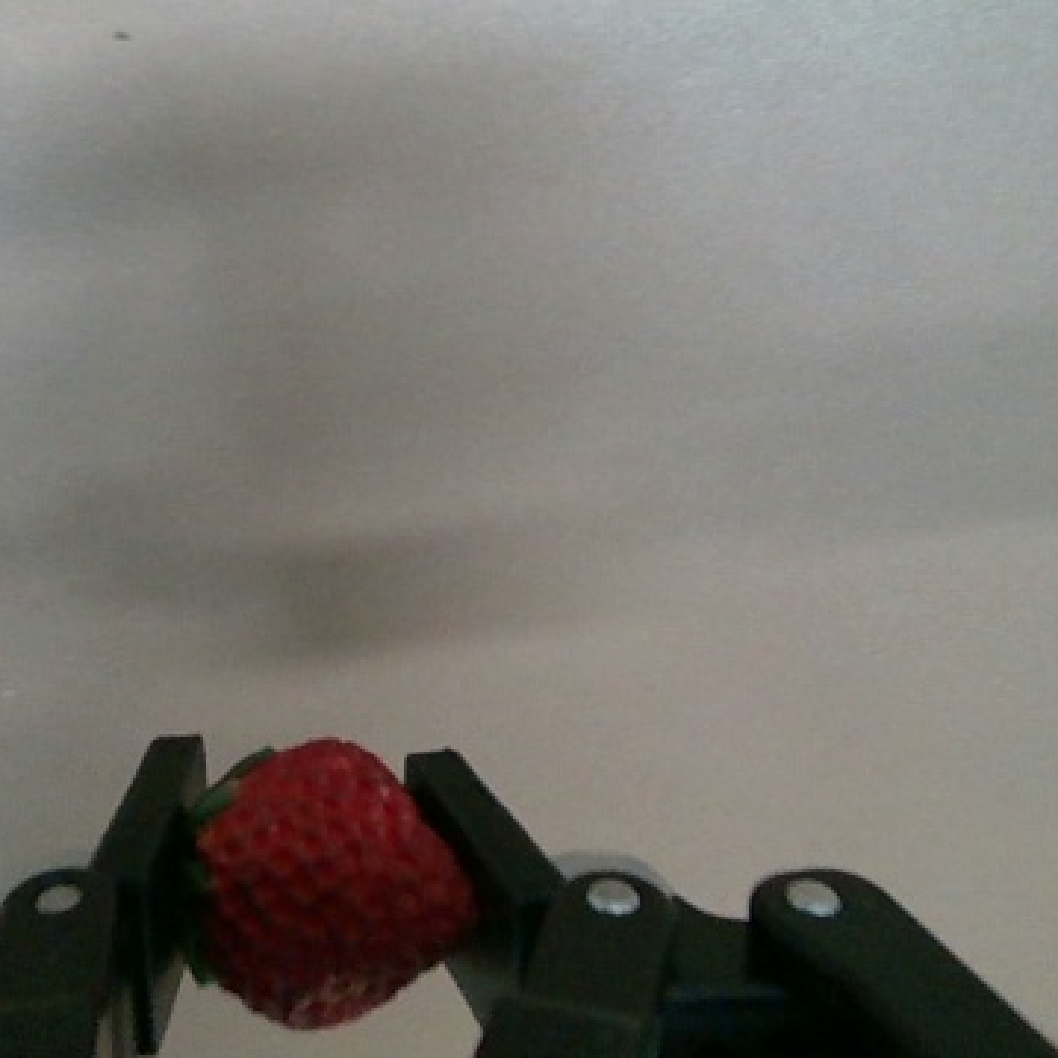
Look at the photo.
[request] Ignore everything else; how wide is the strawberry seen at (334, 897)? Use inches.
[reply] 1.2
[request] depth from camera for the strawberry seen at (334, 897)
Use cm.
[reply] 12.6
